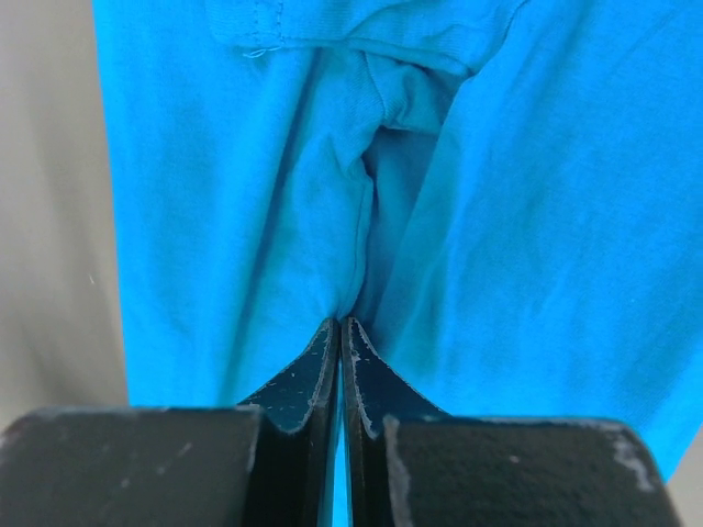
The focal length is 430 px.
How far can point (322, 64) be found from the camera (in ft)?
0.384

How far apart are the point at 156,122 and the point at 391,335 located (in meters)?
0.100

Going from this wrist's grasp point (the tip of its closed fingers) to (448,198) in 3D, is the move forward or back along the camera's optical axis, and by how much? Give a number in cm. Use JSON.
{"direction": "back", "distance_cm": 2.7}

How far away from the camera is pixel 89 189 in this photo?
155 millimetres

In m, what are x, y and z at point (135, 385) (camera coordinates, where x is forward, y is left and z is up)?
(0.175, 0.088, -0.049)

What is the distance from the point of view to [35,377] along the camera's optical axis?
195mm

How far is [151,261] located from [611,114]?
0.482ft

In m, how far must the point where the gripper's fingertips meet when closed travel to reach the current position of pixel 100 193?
0.099

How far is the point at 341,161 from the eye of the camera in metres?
0.122

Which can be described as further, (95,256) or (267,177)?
(95,256)

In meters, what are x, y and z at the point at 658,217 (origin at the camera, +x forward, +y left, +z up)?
(0.115, -0.083, 0.013)

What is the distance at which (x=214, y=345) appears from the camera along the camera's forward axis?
0.506 feet

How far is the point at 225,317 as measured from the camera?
14.9 cm

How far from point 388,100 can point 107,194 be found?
10.8cm

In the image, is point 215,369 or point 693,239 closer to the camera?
point 693,239

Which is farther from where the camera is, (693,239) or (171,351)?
(171,351)

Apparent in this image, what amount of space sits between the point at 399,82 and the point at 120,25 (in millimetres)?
83

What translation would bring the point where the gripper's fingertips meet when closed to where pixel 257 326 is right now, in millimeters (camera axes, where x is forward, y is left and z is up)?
(4, 30, -1)

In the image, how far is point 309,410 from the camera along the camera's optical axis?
0.244 ft

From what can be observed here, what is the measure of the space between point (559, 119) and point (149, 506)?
0.392 feet

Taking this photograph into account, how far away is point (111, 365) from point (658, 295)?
0.667ft

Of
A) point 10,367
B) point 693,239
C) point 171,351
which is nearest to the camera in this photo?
point 693,239

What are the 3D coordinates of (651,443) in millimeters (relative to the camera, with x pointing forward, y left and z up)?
(136, -96, -56)

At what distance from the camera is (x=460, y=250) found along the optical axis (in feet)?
0.422

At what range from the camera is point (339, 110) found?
0.383ft

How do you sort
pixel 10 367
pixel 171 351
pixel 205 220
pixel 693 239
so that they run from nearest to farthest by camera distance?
1. pixel 693 239
2. pixel 205 220
3. pixel 171 351
4. pixel 10 367

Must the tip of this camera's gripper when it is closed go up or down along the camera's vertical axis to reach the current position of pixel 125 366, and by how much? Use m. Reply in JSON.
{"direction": "down", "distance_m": 0.022}
